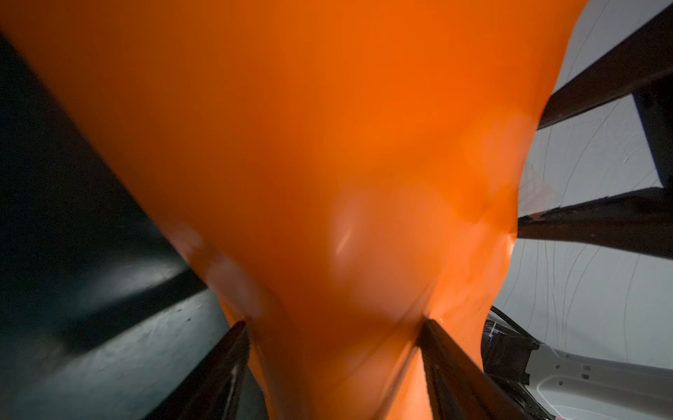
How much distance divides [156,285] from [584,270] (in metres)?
0.83

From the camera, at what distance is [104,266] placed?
3.03 inches

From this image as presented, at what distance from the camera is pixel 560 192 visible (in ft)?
1.70

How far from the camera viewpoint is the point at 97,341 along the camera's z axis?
8.1 cm

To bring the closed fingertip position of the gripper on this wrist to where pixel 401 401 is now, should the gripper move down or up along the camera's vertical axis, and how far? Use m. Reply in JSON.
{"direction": "down", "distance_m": 0.031}

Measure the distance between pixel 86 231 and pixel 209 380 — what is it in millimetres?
57

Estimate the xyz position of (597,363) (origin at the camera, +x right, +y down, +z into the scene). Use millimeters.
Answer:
(333, 187, 296)

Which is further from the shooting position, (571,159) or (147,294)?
(571,159)

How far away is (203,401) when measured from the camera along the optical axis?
0.06 metres

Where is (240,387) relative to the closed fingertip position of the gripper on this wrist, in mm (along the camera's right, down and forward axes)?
(-35, 13, -8)

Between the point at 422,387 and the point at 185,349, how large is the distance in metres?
0.11

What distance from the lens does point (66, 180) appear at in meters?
0.07

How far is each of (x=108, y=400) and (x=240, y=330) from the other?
5.5 cm

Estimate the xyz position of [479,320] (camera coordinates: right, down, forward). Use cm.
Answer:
(8.6, 6.4, 13.9)

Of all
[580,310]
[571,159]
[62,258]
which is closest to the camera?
[62,258]

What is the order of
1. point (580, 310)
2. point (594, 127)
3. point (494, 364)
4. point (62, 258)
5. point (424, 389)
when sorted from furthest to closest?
point (580, 310)
point (594, 127)
point (494, 364)
point (424, 389)
point (62, 258)

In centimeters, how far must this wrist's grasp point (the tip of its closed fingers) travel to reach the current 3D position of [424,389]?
5.5

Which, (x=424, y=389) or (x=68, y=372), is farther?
(x=424, y=389)

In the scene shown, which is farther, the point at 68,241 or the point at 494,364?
the point at 494,364

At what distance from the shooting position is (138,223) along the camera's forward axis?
81 mm

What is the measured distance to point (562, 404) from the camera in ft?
0.98

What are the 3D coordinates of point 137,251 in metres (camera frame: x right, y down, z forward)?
(-0.069, 0.015, 0.082)

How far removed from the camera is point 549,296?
0.64 m

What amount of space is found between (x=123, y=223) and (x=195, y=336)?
0.186 feet

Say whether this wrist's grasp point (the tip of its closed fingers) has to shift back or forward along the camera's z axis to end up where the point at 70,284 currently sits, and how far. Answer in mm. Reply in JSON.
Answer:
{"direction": "back", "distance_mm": 23}

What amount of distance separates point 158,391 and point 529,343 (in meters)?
0.48

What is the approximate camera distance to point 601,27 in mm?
388
